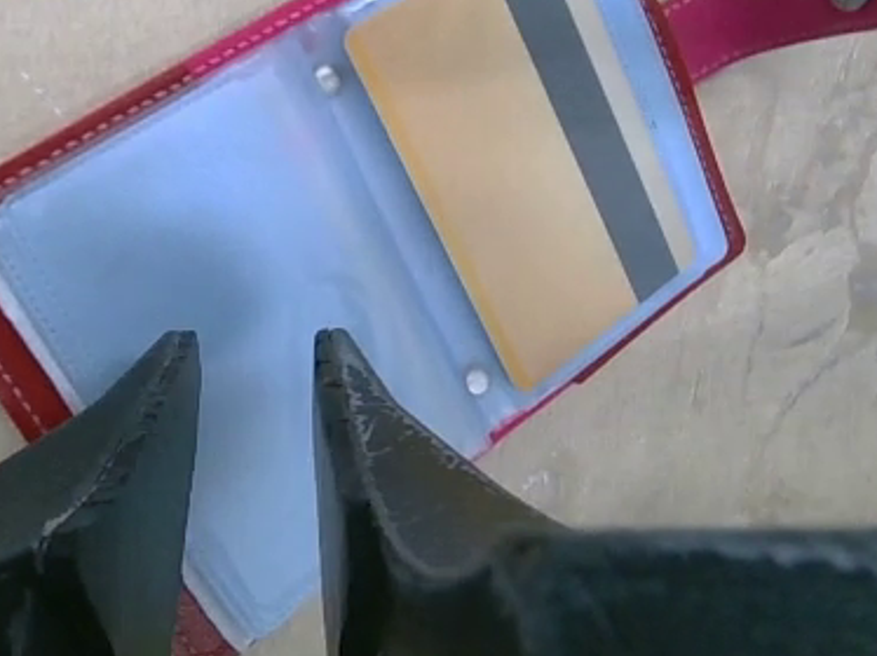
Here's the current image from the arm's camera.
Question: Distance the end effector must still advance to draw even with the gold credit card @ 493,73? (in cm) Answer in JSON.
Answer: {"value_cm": 5.8}

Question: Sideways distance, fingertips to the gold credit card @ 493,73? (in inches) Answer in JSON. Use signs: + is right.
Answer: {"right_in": 1.8}

